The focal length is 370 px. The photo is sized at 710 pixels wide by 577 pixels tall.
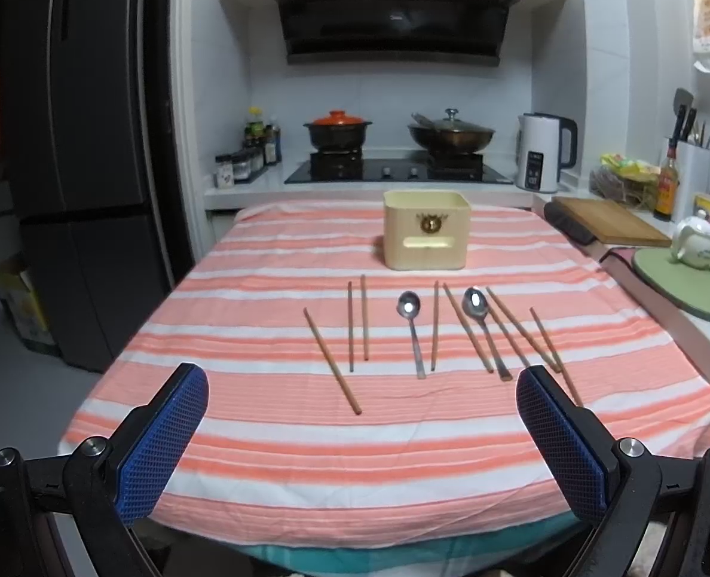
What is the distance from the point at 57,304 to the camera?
118.1cm

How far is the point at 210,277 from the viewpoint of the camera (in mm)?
649

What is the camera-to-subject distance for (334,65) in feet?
4.17

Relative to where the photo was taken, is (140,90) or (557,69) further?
(557,69)

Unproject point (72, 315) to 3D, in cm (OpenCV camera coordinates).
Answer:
(-117.9, 13.7, 120.2)

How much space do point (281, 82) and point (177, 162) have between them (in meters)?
0.67

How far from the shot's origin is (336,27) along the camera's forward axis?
1069mm

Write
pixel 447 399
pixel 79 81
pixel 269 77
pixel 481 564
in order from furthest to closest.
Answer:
pixel 269 77
pixel 79 81
pixel 447 399
pixel 481 564

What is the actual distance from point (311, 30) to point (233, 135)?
0.48 m

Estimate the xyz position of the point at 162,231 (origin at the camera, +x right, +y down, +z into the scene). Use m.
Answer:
(-0.584, -0.165, 0.997)

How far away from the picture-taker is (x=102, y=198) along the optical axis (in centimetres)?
94.8

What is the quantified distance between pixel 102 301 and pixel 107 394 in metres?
1.01

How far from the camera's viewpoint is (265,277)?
0.64 m

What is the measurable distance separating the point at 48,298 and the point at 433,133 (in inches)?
65.10

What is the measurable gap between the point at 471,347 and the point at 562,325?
157 mm

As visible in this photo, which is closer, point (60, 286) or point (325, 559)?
point (325, 559)

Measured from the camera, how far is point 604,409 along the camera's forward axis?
32.9 centimetres

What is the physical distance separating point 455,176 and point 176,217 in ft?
2.85

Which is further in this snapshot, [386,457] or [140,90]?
[140,90]

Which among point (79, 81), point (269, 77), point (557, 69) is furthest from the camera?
point (269, 77)

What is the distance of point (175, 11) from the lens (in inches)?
26.87

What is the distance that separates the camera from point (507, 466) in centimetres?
29.2

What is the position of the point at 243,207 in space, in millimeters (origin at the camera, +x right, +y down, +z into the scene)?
(-321, -230, 1006)
